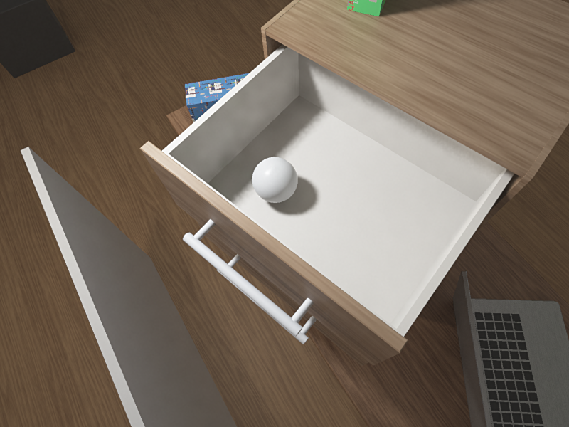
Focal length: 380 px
Input: Can you estimate how far the ball @ [274, 179] is from the laptop @ [513, 360]? Give it in cm. Return JSON.
Output: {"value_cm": 66.9}
Input: Using depth, how far is point [553, 337] from point [346, 174]? Give it in cm. Return JSON.
Output: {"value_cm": 63.3}
Input: Give the depth of the ball @ [274, 179] relative to the camera. Give it in cm. Return JSON.
Output: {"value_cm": 44.9}
Input: Depth to the laptop @ [513, 360], please. Give it in cm. Return JSON.
Output: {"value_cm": 77.6}
Input: What distance separates point [283, 302] from point [474, 197]? Give it in cm. Return JSON.
Output: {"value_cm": 121.0}
Input: Depth reading at point [444, 29]? Give it in cm. Return JSON.
Output: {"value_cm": 42.9}
Input: I need to know which is nearer the camera, point [474, 197] or point [41, 188]. Return JSON.
Output: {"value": "point [474, 197]"}
